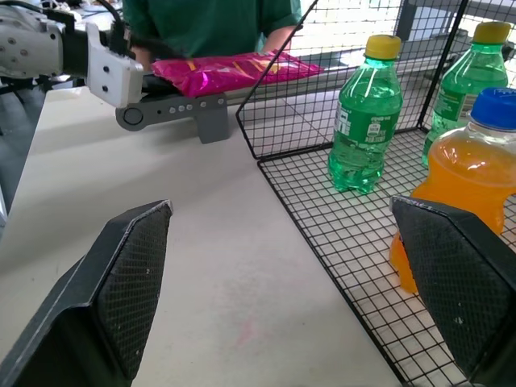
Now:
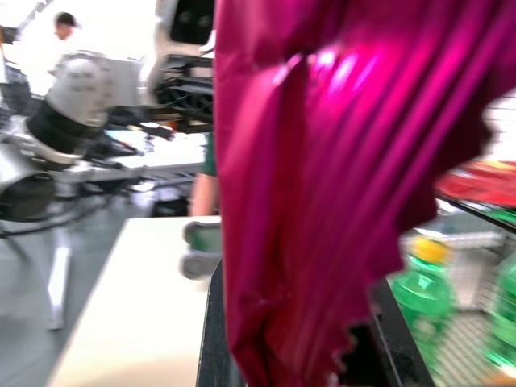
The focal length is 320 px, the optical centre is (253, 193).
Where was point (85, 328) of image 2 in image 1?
[25, 194]
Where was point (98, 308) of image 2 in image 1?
[35, 175]
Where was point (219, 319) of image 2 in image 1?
on the gripper
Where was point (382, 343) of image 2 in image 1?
on the gripper
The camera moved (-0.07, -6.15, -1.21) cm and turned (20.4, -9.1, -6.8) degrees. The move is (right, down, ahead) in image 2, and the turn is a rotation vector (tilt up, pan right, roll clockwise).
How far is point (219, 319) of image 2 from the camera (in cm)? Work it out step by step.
Match in image 1: it moves with the camera, so can't triangulate
Estimated depth ≈ 6.7 cm
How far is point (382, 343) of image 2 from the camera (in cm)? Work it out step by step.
Match in image 1: it moves with the camera, so can't triangulate
Estimated depth ≈ 6.1 cm
